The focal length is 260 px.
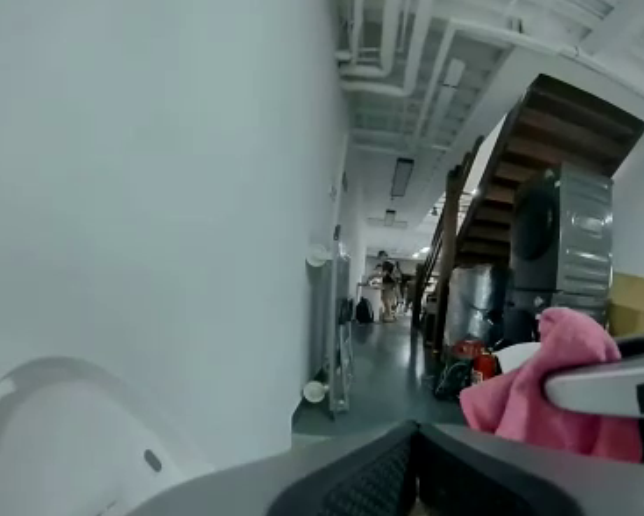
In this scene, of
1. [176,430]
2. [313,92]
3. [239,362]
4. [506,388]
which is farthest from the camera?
[313,92]

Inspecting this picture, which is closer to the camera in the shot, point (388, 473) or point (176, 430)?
point (388, 473)

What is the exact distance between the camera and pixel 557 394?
0.338 feet

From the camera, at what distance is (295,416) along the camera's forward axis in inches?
53.31

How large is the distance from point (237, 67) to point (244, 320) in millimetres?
692

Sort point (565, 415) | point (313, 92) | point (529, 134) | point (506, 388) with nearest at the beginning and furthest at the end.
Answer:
point (565, 415) → point (506, 388) → point (313, 92) → point (529, 134)

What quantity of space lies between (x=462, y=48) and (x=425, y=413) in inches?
99.28

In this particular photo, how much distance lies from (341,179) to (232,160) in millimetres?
1706

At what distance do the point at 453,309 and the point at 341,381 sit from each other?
141.0 cm

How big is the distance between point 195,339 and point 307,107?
3.672 feet

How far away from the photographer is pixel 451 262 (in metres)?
2.844

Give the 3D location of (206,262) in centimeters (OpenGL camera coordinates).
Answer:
(-26.9, -0.7, -63.1)

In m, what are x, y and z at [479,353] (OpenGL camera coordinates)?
(0.979, -0.610, -1.397)

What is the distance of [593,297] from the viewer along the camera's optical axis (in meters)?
1.056

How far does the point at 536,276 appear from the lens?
1335 mm

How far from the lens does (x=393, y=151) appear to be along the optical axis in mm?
2925

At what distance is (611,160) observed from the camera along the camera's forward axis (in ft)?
4.710

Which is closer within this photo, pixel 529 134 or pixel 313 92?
pixel 313 92

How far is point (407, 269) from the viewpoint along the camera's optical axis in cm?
397.3

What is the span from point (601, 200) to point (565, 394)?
1.945m

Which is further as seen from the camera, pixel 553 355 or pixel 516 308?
pixel 516 308

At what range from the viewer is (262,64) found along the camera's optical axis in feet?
2.414

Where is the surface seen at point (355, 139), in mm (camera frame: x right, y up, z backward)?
(312, 1302, -2832)
